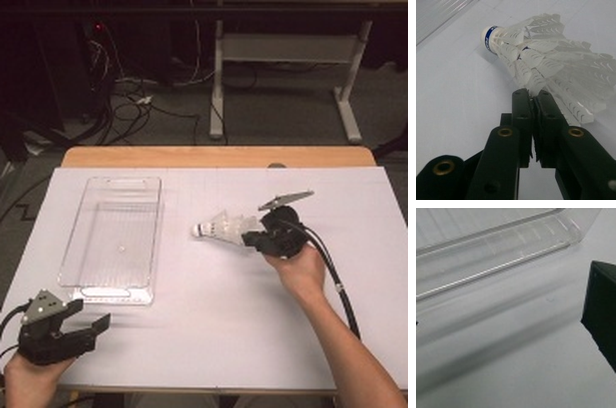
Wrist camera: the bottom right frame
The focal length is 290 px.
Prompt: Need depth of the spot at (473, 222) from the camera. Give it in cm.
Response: 17.4 cm.

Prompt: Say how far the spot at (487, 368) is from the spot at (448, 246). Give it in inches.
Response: It's about 2.8 in.

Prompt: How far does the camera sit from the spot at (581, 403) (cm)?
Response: Approximately 14.0 cm.

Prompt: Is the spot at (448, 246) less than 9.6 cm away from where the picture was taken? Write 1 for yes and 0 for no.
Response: 0

